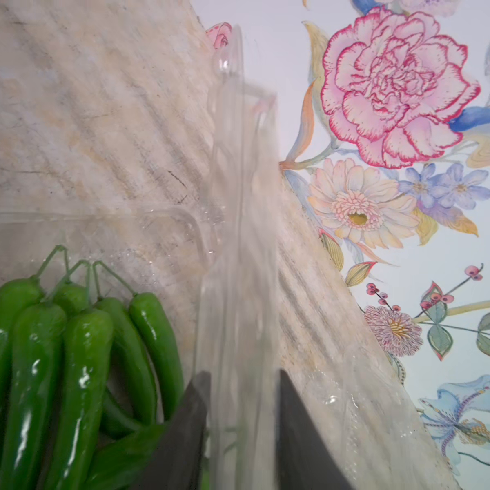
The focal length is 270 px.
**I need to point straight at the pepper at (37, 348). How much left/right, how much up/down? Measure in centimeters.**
It needs 8.2 cm to the left and 0.1 cm up.

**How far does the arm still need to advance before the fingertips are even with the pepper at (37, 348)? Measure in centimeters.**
Around 1.6 cm to go.

